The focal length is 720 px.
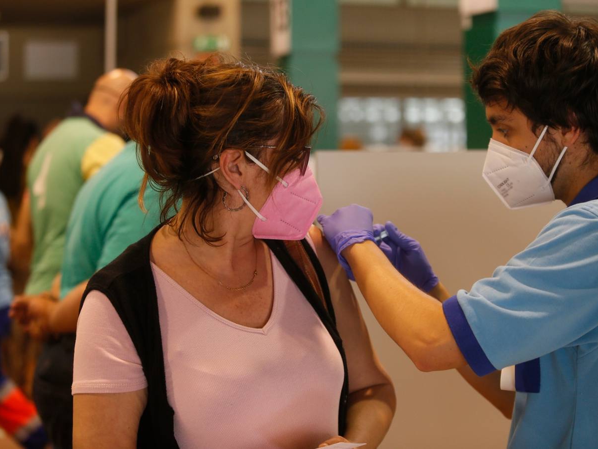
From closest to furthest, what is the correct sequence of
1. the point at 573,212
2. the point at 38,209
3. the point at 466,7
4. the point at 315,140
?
1. the point at 573,212
2. the point at 315,140
3. the point at 466,7
4. the point at 38,209

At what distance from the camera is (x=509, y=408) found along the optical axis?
1.71 metres

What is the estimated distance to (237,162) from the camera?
145 centimetres

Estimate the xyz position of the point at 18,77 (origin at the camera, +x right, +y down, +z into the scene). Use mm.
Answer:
(-2398, -1256, 6245)

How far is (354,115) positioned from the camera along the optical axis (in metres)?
6.96

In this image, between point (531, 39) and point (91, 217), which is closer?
point (531, 39)

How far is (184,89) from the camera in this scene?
4.57ft

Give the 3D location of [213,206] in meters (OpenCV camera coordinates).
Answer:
(-0.18, -0.04, 1.50)

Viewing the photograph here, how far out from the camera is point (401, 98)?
23.3ft

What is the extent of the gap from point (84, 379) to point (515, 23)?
1.76 m

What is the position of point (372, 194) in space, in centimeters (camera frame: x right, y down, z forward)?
(20, -8, 201)

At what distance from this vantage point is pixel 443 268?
2.08m

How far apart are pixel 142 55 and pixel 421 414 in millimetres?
4198

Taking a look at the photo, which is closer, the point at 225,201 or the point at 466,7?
the point at 225,201

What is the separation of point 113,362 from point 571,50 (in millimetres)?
1036

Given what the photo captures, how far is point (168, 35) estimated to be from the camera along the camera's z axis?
18.6 feet

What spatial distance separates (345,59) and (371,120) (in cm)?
64

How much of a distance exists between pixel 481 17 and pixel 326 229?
1163 millimetres

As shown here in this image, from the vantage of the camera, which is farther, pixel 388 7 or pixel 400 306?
pixel 388 7

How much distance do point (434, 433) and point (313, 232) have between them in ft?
2.59

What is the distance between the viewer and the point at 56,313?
6.68ft

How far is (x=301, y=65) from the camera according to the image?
378cm

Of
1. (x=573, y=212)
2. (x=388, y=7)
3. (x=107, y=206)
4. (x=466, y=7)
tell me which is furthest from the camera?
(x=388, y=7)
